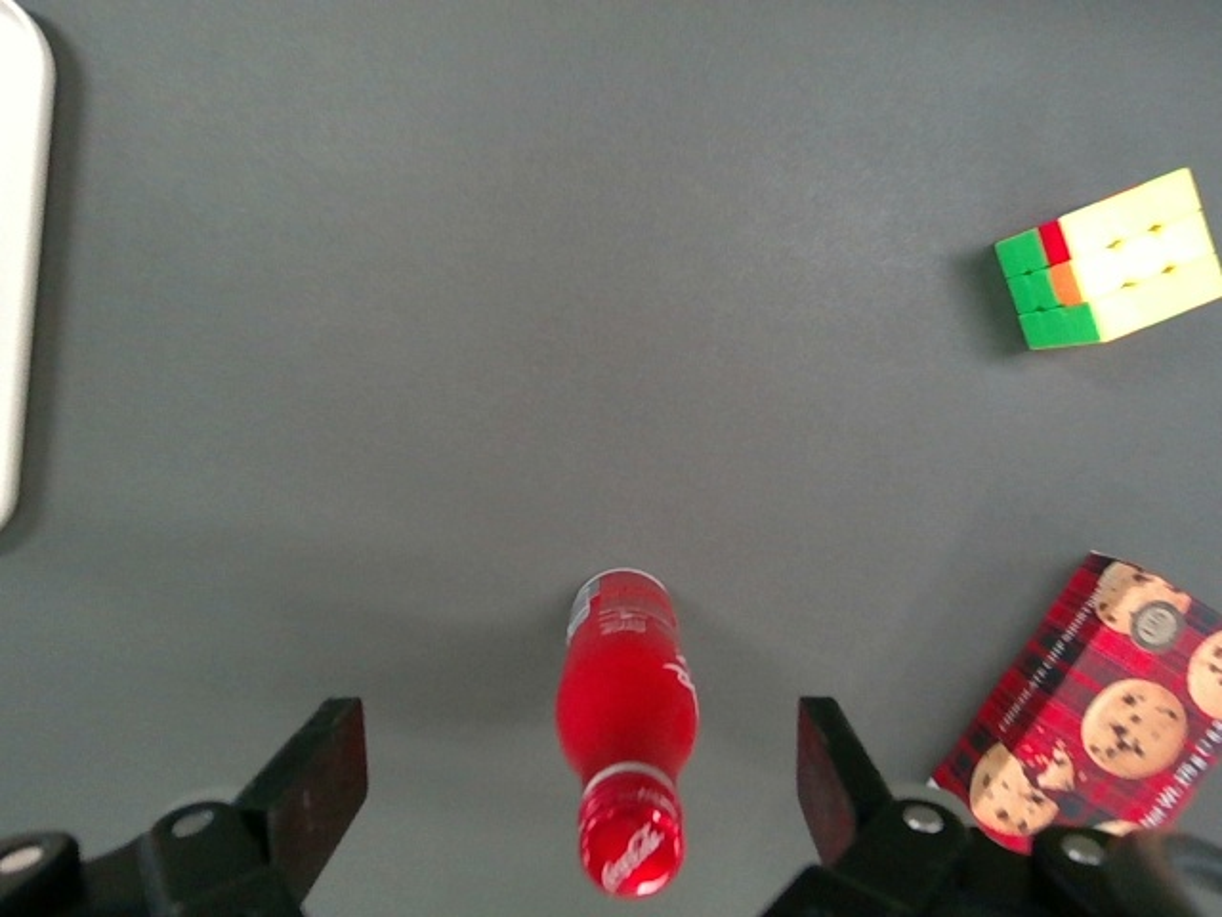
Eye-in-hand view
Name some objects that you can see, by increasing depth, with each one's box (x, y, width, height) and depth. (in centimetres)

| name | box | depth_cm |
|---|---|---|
| red bottle | [556, 569, 143, 329] | 24.3 |
| Rubik's cube | [995, 168, 227, 182] | 30.4 |
| red plaid cookie box | [934, 554, 288, 298] | 34.4 |

